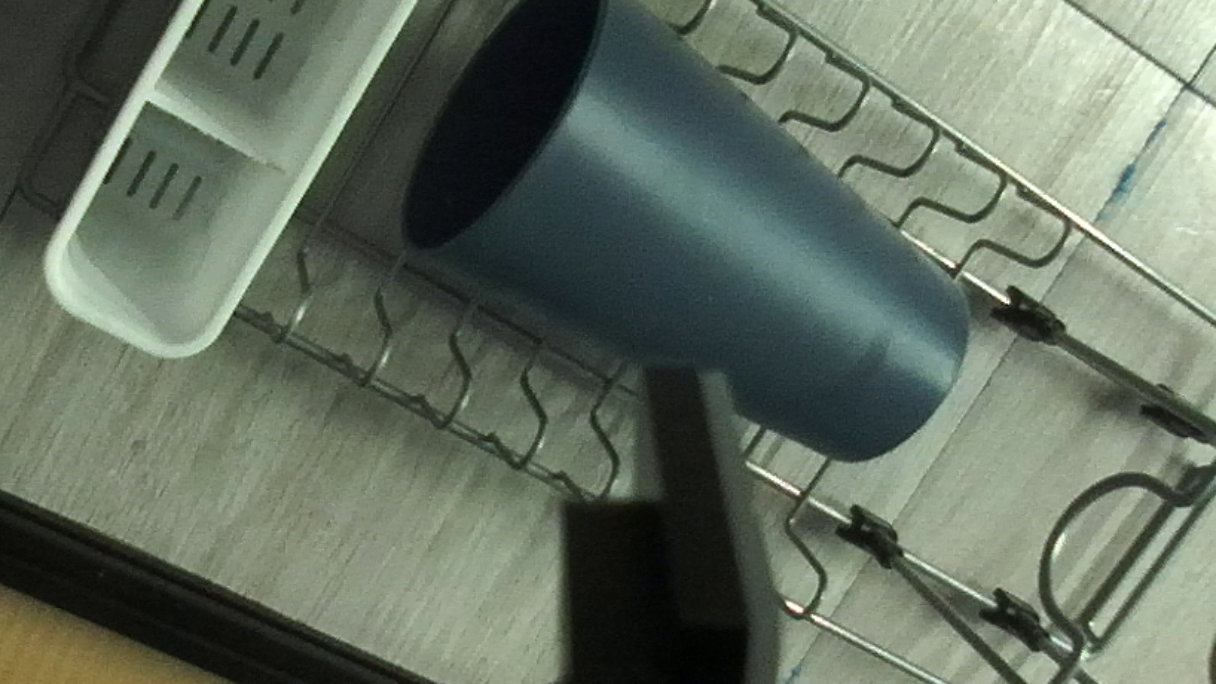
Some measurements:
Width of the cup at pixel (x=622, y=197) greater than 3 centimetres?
yes

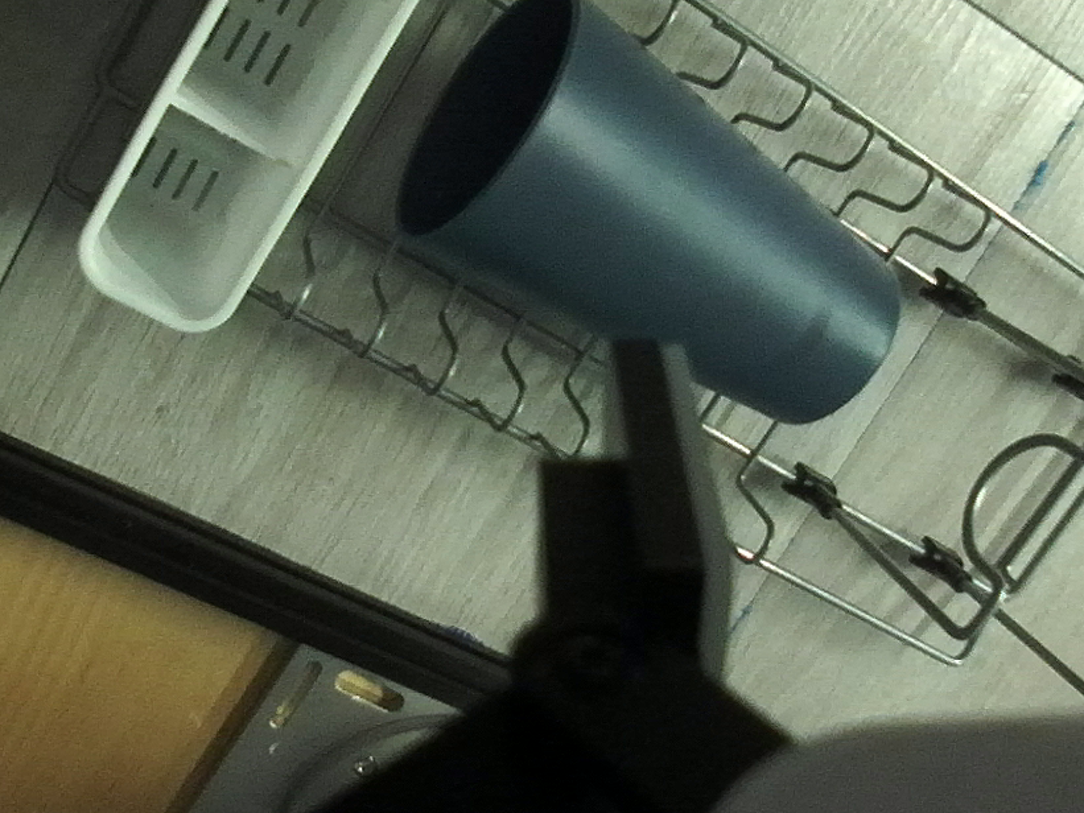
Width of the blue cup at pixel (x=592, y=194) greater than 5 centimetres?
yes

